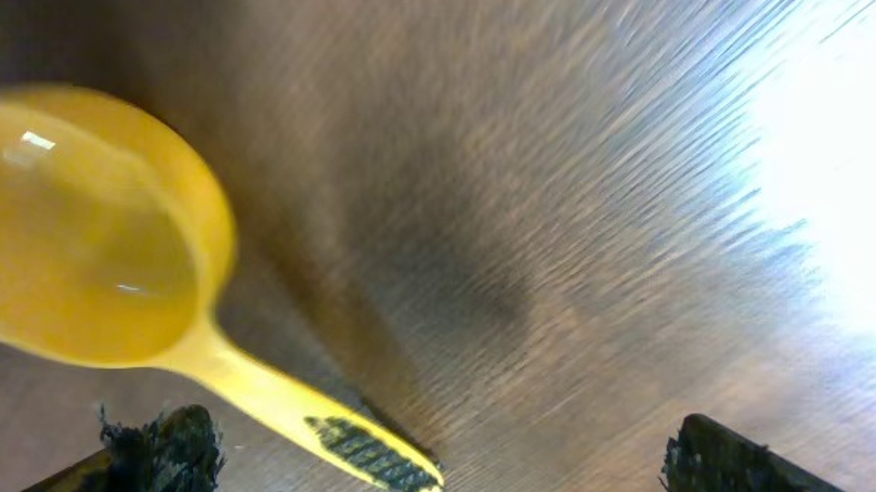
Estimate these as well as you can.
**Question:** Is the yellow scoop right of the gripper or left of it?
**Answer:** Left.

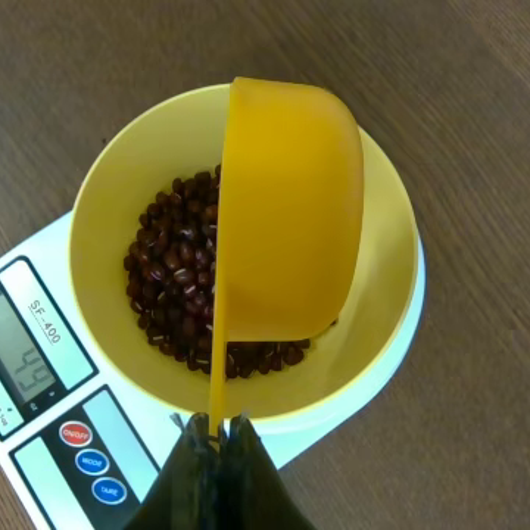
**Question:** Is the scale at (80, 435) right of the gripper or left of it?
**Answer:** Left.

